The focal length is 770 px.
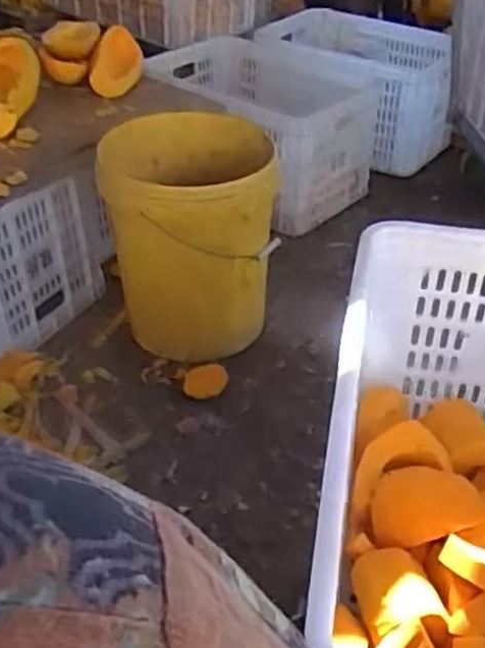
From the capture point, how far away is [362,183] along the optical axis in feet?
6.53

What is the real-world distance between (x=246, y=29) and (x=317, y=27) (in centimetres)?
27.1

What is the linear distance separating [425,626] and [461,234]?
0.39 m

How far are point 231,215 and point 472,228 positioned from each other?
2.031 feet

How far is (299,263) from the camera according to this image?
1713mm

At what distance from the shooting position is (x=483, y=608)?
681 millimetres

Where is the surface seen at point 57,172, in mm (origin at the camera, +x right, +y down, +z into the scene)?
(-332, -271, 1463)

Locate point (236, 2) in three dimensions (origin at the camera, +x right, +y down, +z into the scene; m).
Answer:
(-0.009, -0.835, 2.103)

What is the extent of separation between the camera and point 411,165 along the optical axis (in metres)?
2.12

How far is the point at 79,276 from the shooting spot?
1571mm

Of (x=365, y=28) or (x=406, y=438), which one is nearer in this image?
(x=406, y=438)

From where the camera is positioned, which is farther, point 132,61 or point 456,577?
point 132,61

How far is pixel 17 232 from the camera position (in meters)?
1.38

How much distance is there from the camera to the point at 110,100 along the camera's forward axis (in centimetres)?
167.0

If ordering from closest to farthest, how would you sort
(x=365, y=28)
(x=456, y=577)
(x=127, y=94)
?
(x=456, y=577), (x=127, y=94), (x=365, y=28)

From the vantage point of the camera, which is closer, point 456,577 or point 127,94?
point 456,577

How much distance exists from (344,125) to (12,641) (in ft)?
5.64

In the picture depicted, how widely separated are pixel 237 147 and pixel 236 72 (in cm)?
69.7

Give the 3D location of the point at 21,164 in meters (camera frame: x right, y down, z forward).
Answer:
(-0.391, -0.281, 1.447)

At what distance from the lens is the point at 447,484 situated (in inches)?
30.74

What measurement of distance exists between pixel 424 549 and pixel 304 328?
0.84 m

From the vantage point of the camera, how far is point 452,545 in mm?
704

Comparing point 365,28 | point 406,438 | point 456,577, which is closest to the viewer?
point 456,577
